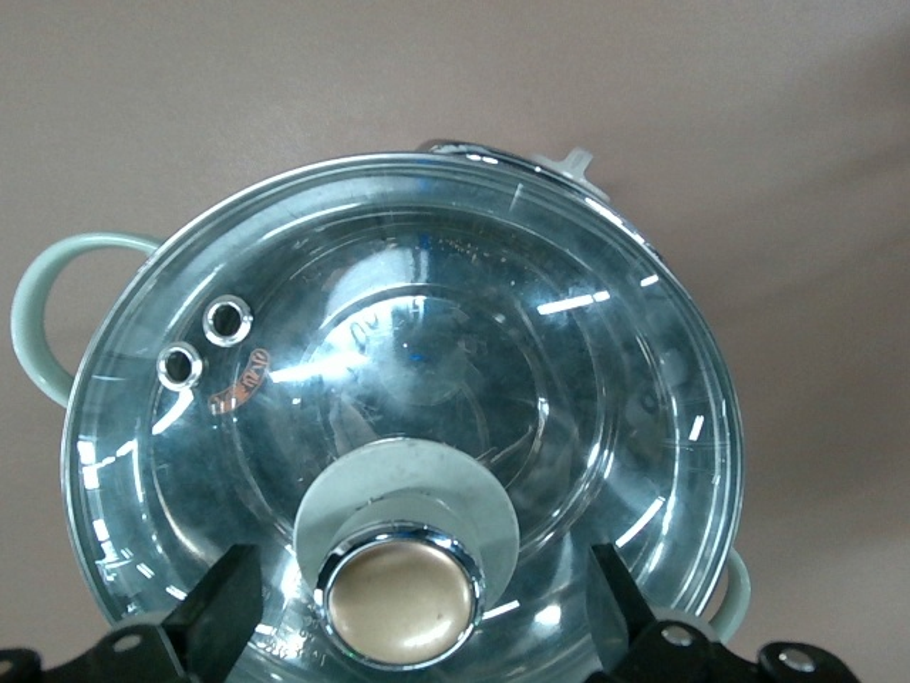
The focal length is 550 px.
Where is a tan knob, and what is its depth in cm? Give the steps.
Pixel: (398, 605)
Edge pixels: (324, 601), (474, 601)
Apparent span = 474 - 324 = 150 px
Physical span ≈ 3.9 cm
Depth = focal length × physical span / apparent span = 550 × 3.9 / 150 = 14.3 cm
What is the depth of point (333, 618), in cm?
14.3
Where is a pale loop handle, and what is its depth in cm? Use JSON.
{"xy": [29, 316], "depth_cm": 18.3}
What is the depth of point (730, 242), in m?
0.33
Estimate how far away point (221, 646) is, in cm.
12.4
